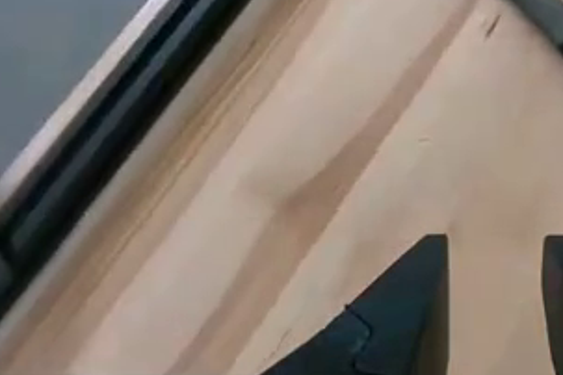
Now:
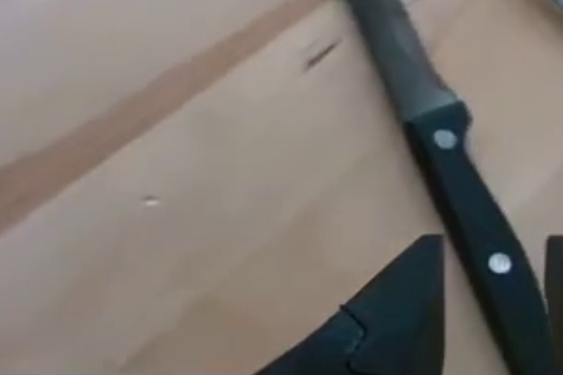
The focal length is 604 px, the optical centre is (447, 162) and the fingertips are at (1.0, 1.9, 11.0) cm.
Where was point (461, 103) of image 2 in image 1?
out of view
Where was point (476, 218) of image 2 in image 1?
out of view
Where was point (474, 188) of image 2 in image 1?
out of view
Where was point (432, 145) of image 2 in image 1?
out of view
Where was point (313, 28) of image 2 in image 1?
[483, 10]
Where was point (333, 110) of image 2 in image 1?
[511, 54]
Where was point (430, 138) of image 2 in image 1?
out of view
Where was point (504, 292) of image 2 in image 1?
out of view
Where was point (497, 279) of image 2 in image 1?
out of view
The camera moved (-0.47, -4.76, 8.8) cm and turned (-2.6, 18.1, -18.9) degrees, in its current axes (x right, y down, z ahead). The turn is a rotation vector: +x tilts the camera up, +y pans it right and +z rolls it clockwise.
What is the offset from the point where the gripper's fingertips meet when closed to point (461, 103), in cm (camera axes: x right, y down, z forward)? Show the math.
In image 1: out of view, so can't triangulate
Estimated depth ≈ 18.7 cm
Right of the camera = (x - centre x) × depth / focal length = (461 - 447) × 18.7 / 604 = 0.4 cm
Down from the camera = (y - centre y) × depth / focal length = (103 - 162) × 18.7 / 604 = -1.8 cm
From the fingertips = (right, down, depth) - fingertips = (0.4, -1.8, 18.7) - (1.0, 1.9, 11.0) = (-0.6, -3.7, 7.7) cm
Between the fingers? no
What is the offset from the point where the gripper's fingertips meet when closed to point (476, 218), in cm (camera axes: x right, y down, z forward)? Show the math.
In image 1: out of view, so can't triangulate
Estimated depth ≈ 17.9 cm
Right of the camera = (x - centre x) × depth / focal length = (476 - 447) × 17.9 / 604 = 0.9 cm
Down from the camera = (y - centre y) × depth / focal length = (218 - 162) × 17.9 / 604 = 1.7 cm
From the fingertips = (right, down, depth) - fingertips = (0.9, 1.7, 17.9) - (1.0, 1.9, 11.0) = (-0.1, -0.2, 6.9) cm
Between the fingers? no
